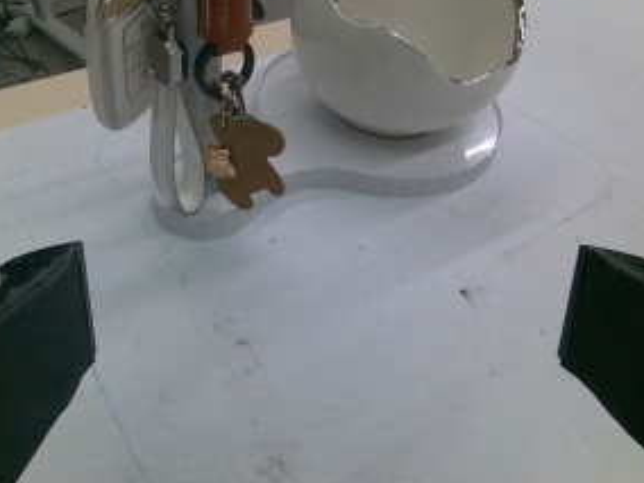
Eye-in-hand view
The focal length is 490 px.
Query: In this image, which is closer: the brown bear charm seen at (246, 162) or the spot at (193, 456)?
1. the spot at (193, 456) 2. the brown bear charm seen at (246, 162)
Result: 1. the spot at (193, 456)
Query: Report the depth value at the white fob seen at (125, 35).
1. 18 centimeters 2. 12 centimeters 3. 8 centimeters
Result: 1. 18 centimeters
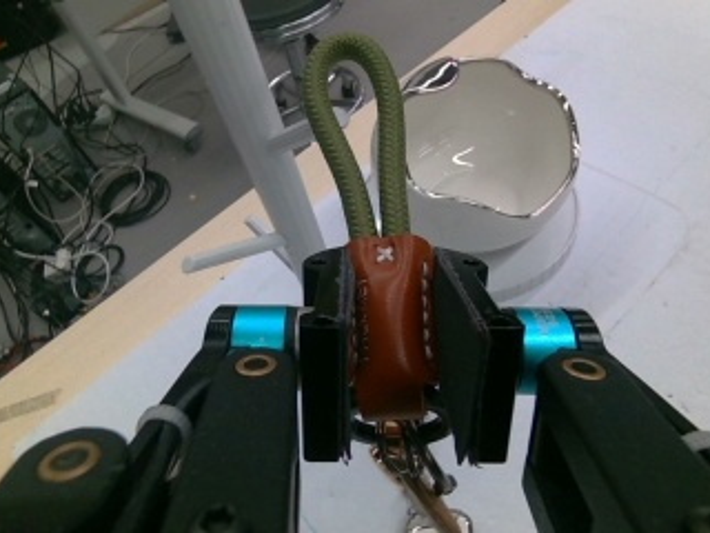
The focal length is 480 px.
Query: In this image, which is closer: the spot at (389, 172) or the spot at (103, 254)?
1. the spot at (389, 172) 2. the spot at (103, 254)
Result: 1. the spot at (389, 172)
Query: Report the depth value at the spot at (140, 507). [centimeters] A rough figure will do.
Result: 5 centimeters
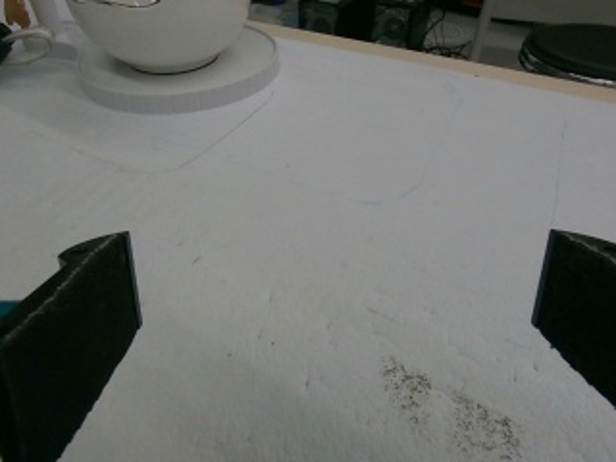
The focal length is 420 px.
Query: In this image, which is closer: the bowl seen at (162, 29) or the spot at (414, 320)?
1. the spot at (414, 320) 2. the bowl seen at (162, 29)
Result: 1. the spot at (414, 320)
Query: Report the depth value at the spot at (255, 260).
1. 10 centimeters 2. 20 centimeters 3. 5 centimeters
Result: 2. 20 centimeters
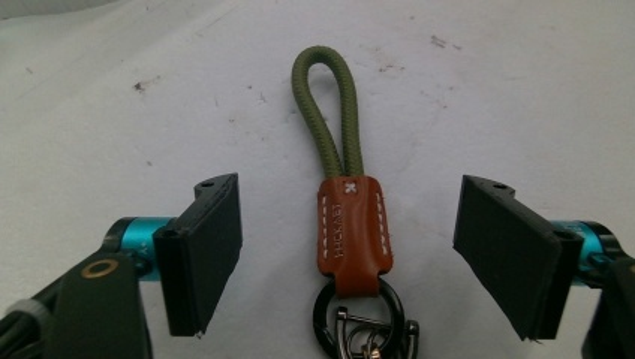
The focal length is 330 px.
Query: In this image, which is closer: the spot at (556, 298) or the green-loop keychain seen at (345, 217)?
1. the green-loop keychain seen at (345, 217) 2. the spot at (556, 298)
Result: 2. the spot at (556, 298)
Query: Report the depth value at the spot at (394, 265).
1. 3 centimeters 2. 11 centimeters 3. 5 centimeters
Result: 2. 11 centimeters
